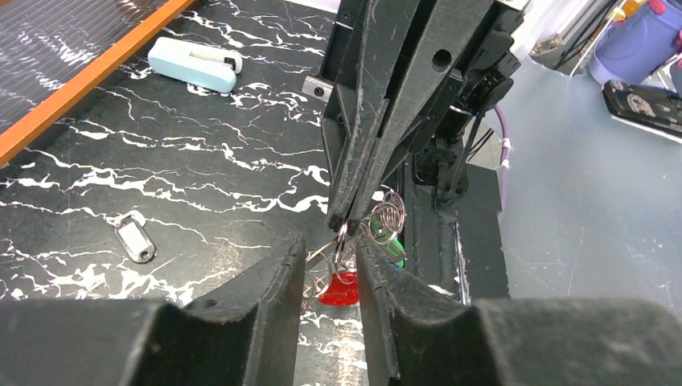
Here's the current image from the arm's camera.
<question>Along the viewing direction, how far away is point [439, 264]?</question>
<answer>37.3 cm.</answer>
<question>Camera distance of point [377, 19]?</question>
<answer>13.9 cm.</answer>
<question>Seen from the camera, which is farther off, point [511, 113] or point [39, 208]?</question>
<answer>Point [511, 113].</answer>
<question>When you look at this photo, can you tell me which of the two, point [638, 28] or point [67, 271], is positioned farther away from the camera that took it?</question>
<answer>Point [638, 28].</answer>
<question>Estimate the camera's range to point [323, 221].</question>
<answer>36.9 cm.</answer>
